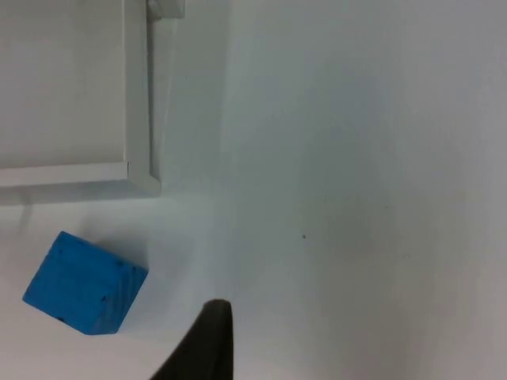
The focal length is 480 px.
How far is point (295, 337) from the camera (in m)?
0.332
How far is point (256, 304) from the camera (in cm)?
34.0
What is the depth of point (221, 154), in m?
0.371
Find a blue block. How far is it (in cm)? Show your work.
Position in the image: (83, 285)
Edges: (42, 263), (128, 308)
Size in pixels = sqrt((128 - 42)**2 + (308 - 263)**2) = 97 px
Real size ~ 6.5 cm
Depth = focal length * real size / size in pixels = 480 * 6.5 / 97 = 32.2 cm
